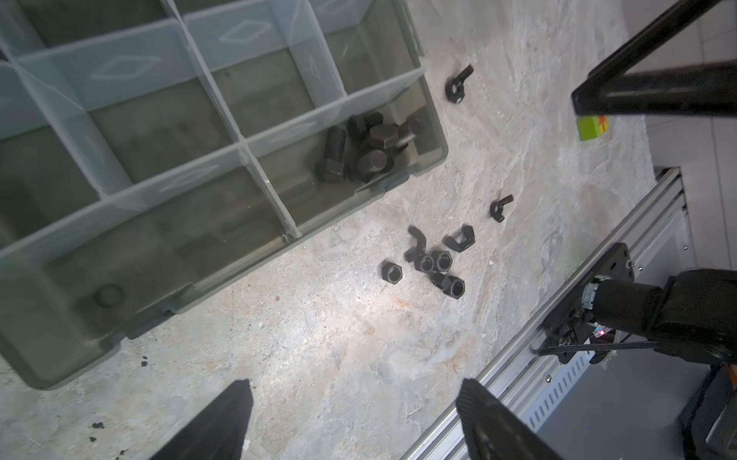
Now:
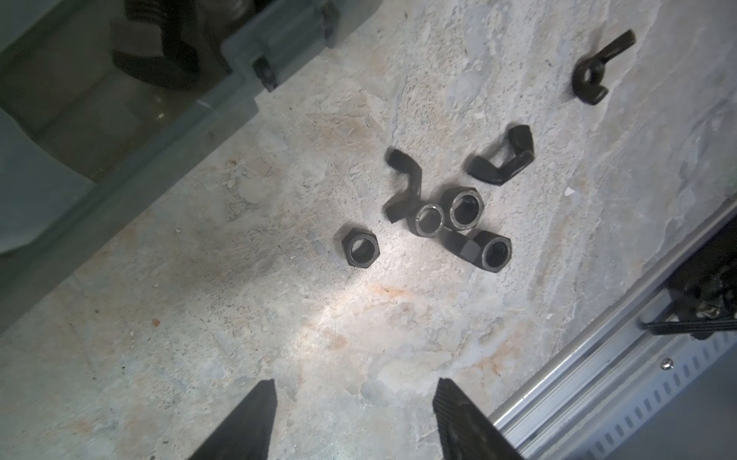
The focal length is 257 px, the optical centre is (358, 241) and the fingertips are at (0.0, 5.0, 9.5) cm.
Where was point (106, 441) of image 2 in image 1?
[219, 379]
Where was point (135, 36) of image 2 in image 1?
[335, 166]
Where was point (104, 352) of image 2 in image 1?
[243, 312]
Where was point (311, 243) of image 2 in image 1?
[366, 267]
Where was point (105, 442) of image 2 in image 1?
[218, 379]
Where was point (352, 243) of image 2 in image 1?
[389, 269]
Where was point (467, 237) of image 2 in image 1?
[445, 276]
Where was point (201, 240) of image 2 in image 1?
[314, 254]
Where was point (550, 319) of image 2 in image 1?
[484, 338]
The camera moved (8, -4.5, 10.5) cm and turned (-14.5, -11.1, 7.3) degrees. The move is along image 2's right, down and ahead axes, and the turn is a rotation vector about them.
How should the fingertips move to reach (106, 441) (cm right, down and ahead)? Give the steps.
In image 1: (219, 379)
Lens distortion: small
Without the rotation = (219, 379) rotated by (14.5, 11.1, -7.3) degrees = (299, 308)
Disparity in x = 299 - 106 = 193 px
Pixels from centre = 299 - 358 = -59 px
Depth = (focal length * move right - pixels from centre * move ahead) / disparity = (257 * 8 - (-59) * 10.5) / 193 = (2056 - (-619.5)) / 193 = 2675.5 / 193 = 13.9 cm
Right of the camera ~ -13.7 cm
Down from the camera ~ 10.2 cm
From the fingertips = (right, down, depth) - fingertips = (-13.7, 10.2, 13.9) - (0.0, 5.0, 9.5) = (-13.7, 5.2, 4.4) cm
Is that point where the fingertips would close? no
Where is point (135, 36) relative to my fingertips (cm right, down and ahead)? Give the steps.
In image 1: (335, 166)
Lens distortion: small
Without the rotation = (335, 166) rotated by (14.5, 11.1, -7.3) degrees = (370, 89)
Disparity in x = 370 - 135 = 235 px
Pixels from centre = 370 - 358 = 12 px
Depth = (focal length * move right - pixels from centre * move ahead) / disparity = (257 * 8 - 12 * 10.5) / 235 = (2056 - 126) / 235 = 1930 / 235 = 8.2 cm
Right of the camera ~ -7.1 cm
Down from the camera ~ -6.2 cm
From the fingertips = (right, down, depth) - fingertips = (-7.1, -6.2, 8.2) - (0.0, 5.0, 9.5) = (-7.1, -11.2, -1.3) cm
Is that point where the fingertips would close? no
